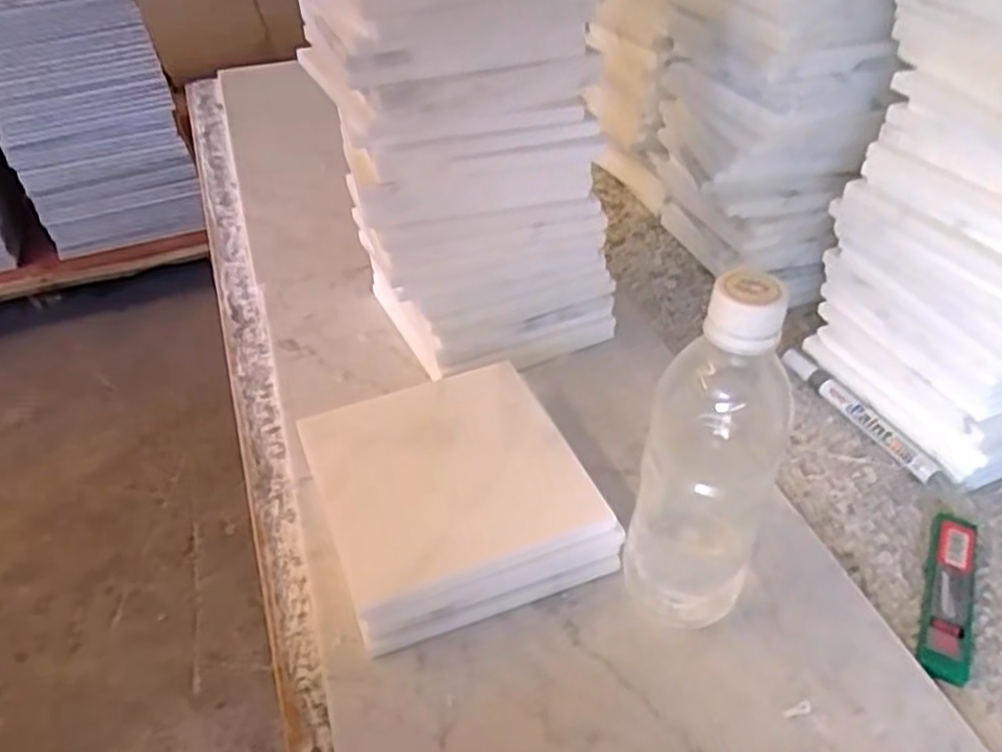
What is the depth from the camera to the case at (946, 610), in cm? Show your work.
Edge pixels: (957, 516), (941, 680)
True size across the view ≈ 9.6 cm
Size in pixels = √((957 - 941)² + (680 - 516)²) = 165 px
Focal length ≈ 760 px
Distance = focal length × true size / size in pixels = 760 × 9.6 / 165 = 44.2 cm
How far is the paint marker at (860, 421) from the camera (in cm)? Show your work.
Edge pixels: (784, 351), (933, 477)
True size across the view ≈ 14.4 cm
Size in pixels = √((933 - 784)² + (477 - 351)²) = 195 px
Distance = focal length × true size / size in pixels = 760 × 14.4 / 195 = 56.1 cm
